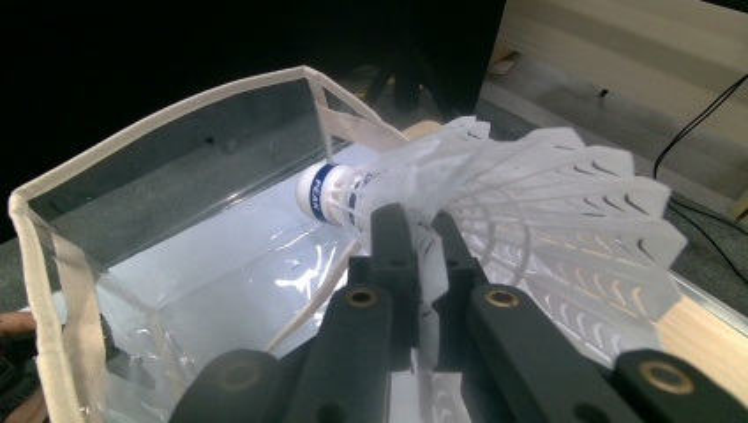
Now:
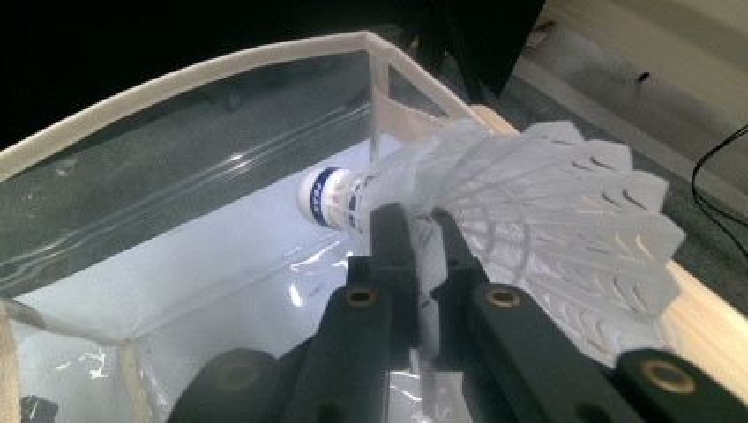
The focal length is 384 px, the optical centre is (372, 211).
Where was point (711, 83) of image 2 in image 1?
[656, 92]
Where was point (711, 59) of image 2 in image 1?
[651, 71]
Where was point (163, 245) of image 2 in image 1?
[177, 243]
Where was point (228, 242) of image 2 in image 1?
[227, 236]
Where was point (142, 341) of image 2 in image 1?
[164, 310]
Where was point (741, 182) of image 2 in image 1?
[702, 178]
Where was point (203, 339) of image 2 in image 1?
[211, 305]
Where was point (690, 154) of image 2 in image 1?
[650, 155]
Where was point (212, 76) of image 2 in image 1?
[209, 101]
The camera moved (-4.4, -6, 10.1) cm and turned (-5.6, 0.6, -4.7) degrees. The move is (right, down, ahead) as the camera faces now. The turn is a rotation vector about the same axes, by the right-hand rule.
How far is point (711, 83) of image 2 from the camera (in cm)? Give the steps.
Match in image 1: (656, 92)
Lens distortion: small
Without the rotation = (656, 92) rotated by (5.6, -0.6, 4.7) degrees = (670, 75)
Disparity in x = 670 - 711 = -41 px
Pixels from centre = 670 - 372 = 298 px
Depth = (focal length · move right - pixels from centre · move ahead) / disparity = (384 · (-4.4) - 298 · 10.1) / (-41) = (-1689.6 - 3009.8) / (-41) = -4699.4 / (-41) = 114.6 cm
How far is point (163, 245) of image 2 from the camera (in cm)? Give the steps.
Match in image 1: (177, 243)
Lens distortion: small
Without the rotation = (177, 243) rotated by (5.6, -0.6, 4.7) degrees = (172, 189)
Disparity in y = 189 - 245 = -56 px
Pixels from centre = 189 - 211 = -22 px
Depth = (focal length · move down - pixels from centre · move ahead) / disparity = (384 · (-6) - (-22) · 10.1) / (-56) = (-2304 - (-222.2)) / (-56) = -2081.8 / (-56) = 37.2 cm
